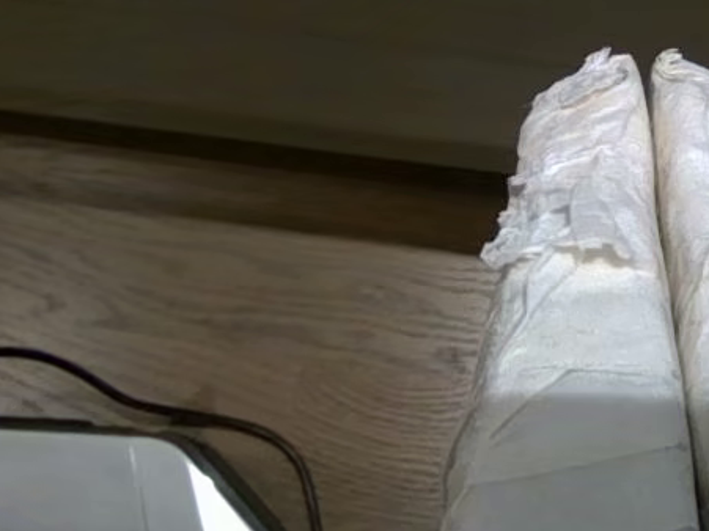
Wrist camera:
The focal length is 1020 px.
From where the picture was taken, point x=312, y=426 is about 922 mm away.
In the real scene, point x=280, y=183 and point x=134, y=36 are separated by 303 mm, point to point.
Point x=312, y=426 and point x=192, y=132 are 274 mm apart.
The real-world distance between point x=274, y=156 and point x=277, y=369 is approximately 196 mm.
